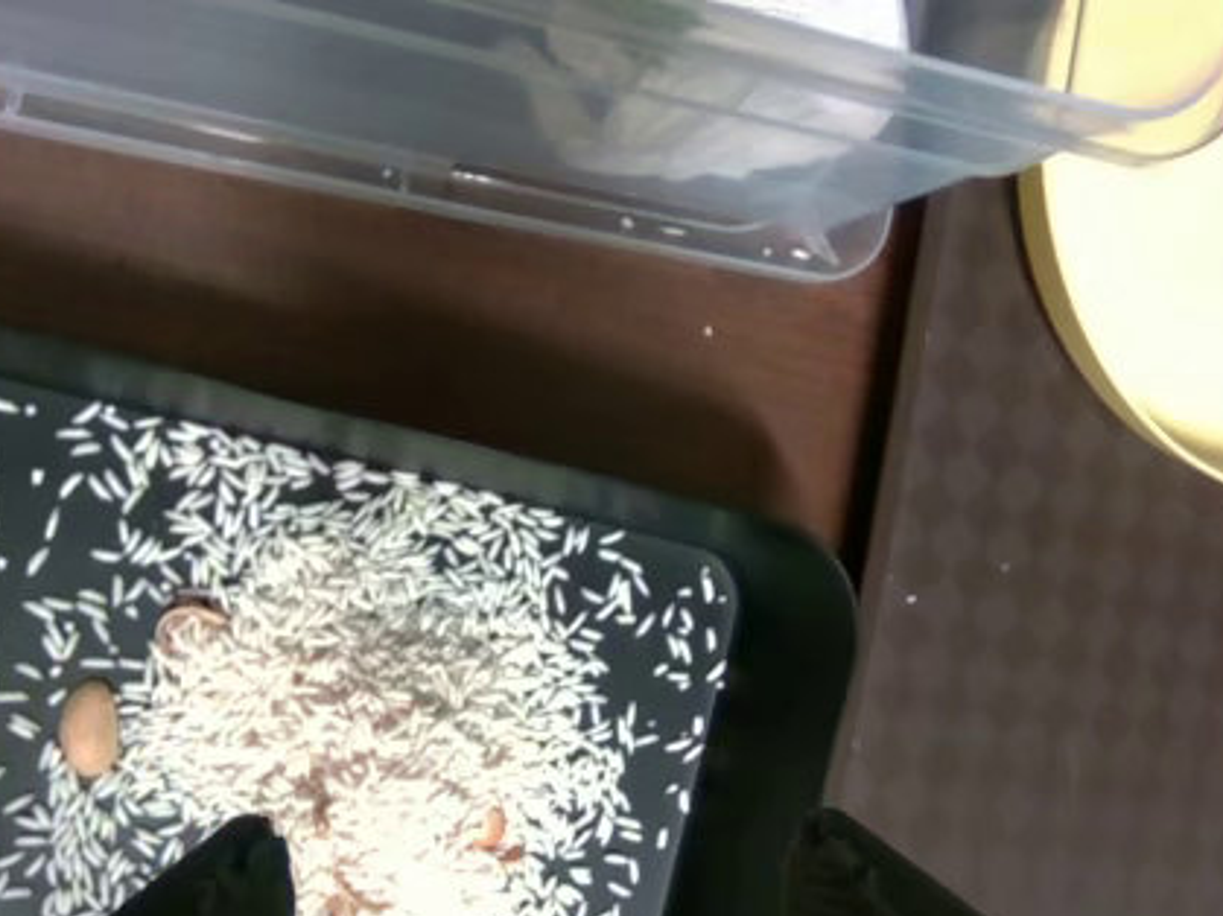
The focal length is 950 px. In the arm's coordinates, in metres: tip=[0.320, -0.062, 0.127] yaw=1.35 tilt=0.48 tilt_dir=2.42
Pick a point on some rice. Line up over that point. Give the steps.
Rice: pixel (380, 695)
Going straight down, the gripper lands at: (388, 652)
Gap right in the image ~ -0.002 m
Gap up in the image ~ -0.010 m
Image right, in the arm's axes = (cos(yaw), sin(yaw)) = (cos(1.35), sin(1.35)) = (0.219, 0.976)
Image up, in the arm's axes = (-sin(yaw), cos(yaw)) = (-0.976, 0.219)
Move = gap right * image right + gap up * image up = -0.002 * (0.219, 0.976) + (-0.010) * (-0.976, 0.219) = (0.009, -0.004) m
Goal = tip + move = (0.320, -0.062) + (0.009, -0.004) = (0.329, -0.066) m
Distance to move = sqrt(0.009**2 + (-0.004)**2) = 0.010 m
Lined up before the move (within 0.02 m)? 0.010 < 0.02, so yes
